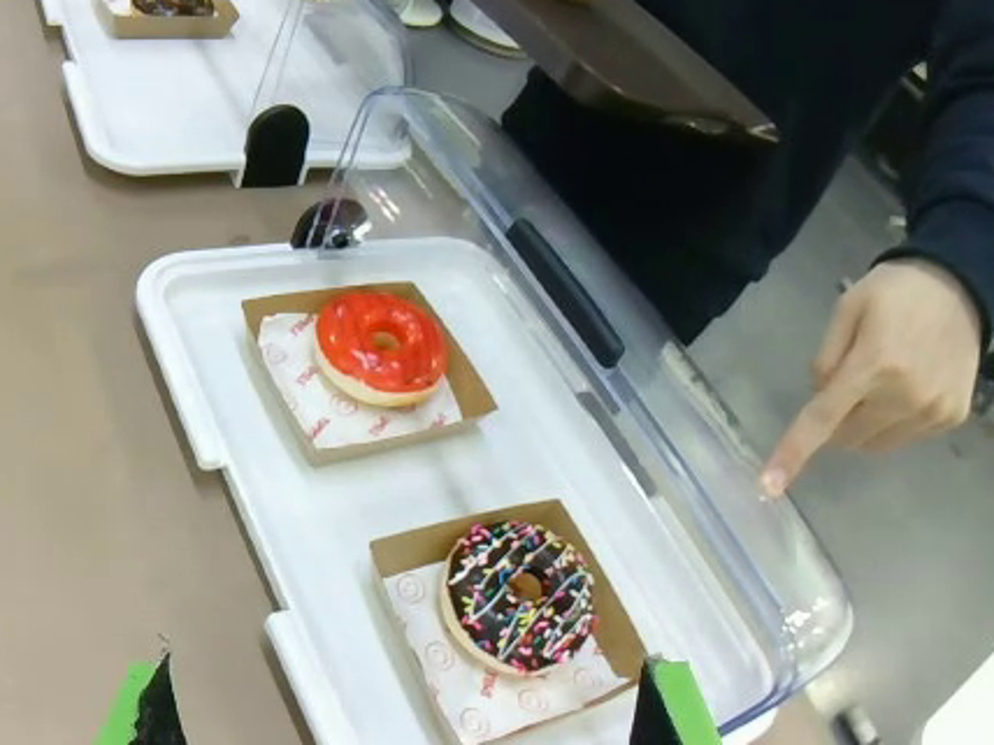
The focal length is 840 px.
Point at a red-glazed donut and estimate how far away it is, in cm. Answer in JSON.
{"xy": [379, 346], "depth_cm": 57.0}
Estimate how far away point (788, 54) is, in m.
0.598
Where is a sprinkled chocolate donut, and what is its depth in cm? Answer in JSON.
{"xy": [519, 586], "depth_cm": 48.1}
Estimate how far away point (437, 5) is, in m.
3.426
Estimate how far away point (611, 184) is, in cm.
77.1
